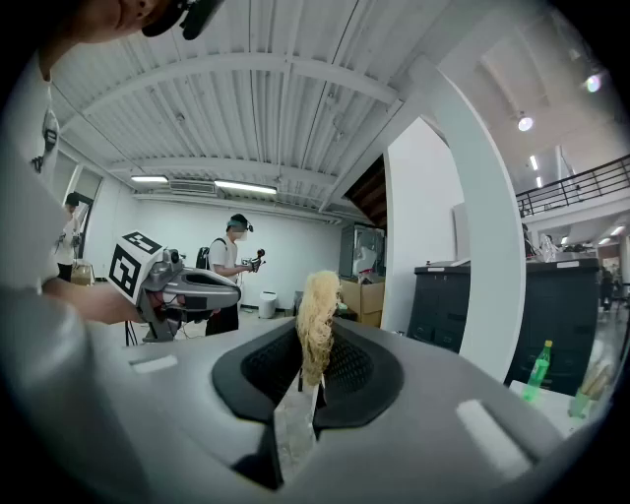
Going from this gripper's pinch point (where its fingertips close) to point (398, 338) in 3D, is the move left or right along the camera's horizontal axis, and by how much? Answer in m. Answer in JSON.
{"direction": "right", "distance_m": 0.050}

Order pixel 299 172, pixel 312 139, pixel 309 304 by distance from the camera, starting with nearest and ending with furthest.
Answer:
pixel 309 304 < pixel 312 139 < pixel 299 172

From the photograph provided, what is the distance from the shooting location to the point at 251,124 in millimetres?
1559

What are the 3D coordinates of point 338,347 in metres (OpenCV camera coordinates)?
(0.014, 0.059, 0.075)

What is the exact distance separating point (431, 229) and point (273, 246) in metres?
3.321

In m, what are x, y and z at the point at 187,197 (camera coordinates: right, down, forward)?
(-3.238, -1.266, 3.046)

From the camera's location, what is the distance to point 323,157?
214.3 cm

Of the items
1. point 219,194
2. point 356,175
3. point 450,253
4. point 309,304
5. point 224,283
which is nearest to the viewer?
point 309,304

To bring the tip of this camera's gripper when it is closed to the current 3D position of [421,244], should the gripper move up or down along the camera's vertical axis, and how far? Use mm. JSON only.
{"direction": "up", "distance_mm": 73}

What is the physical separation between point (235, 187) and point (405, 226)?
2.753 metres

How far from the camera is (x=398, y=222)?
1328 mm

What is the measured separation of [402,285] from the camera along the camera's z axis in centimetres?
124.6

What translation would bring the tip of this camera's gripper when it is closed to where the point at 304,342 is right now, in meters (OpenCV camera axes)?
(0.002, 0.003, -0.028)

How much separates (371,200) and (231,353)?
293.9 cm

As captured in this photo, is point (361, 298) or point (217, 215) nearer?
point (361, 298)

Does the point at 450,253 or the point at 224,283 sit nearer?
the point at 224,283

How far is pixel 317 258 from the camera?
394.8 cm

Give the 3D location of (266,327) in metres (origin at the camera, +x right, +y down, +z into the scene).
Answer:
(-0.030, 0.052, 0.086)

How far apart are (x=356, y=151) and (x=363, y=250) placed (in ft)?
4.650

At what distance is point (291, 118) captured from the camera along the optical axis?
1.478 metres

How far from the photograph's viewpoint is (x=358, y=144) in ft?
5.353

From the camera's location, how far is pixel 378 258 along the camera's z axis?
224.9 centimetres

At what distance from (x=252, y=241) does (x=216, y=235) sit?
39.01 inches

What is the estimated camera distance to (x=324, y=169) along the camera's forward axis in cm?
246.5

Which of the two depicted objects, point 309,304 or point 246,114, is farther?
point 246,114

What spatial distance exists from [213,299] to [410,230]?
1653 millimetres

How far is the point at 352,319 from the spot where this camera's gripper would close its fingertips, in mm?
1433
